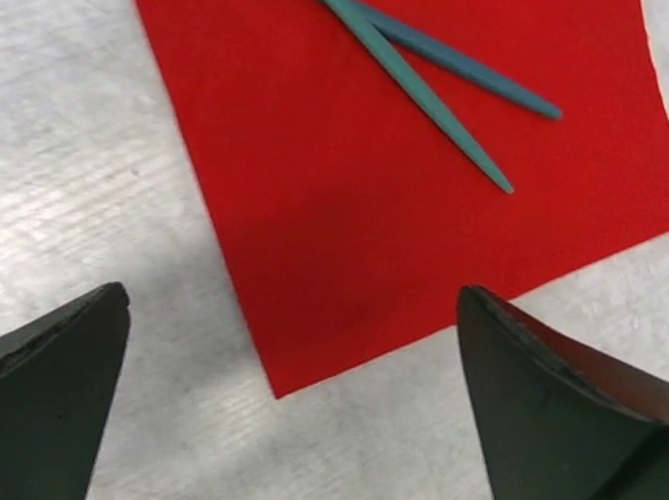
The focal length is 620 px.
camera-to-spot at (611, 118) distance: 267 millimetres
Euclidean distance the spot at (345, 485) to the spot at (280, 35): 172 millimetres
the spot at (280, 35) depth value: 227 millimetres
